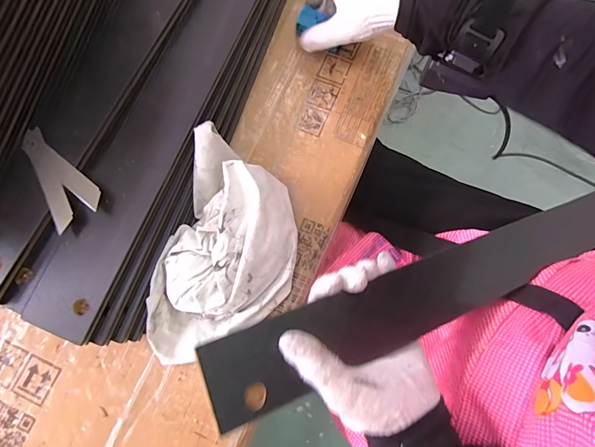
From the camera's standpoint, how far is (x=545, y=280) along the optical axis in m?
0.357

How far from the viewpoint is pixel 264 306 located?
0.354m

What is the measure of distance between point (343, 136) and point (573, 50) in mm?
209

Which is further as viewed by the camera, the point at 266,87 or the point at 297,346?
the point at 266,87

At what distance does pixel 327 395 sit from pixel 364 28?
0.329m

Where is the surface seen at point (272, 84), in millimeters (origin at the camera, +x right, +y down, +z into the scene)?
(-29, -164, 425)

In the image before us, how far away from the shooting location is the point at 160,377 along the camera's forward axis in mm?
354

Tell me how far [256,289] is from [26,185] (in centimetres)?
22.7

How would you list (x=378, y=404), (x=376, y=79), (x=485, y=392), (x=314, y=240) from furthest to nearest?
(x=376, y=79) → (x=314, y=240) → (x=485, y=392) → (x=378, y=404)

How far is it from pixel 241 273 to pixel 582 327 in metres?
0.261

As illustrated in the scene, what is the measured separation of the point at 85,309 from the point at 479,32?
41.6cm

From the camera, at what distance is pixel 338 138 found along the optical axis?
0.409 metres

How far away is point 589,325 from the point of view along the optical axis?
24.2 centimetres

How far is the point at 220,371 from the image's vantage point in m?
0.410

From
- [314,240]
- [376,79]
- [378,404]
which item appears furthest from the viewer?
[376,79]

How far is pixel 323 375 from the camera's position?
25.0 centimetres

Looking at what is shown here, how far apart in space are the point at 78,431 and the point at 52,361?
0.071 meters

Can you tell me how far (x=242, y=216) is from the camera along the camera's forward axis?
1.117ft

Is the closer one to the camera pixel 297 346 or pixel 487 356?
pixel 297 346

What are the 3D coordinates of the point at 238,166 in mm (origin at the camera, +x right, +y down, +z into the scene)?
(-56, -54, 340)

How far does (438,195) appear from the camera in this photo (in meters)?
0.465

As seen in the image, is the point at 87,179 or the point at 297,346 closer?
the point at 297,346

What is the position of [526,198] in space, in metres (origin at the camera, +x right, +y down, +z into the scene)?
(0.771, -0.085, 1.219)
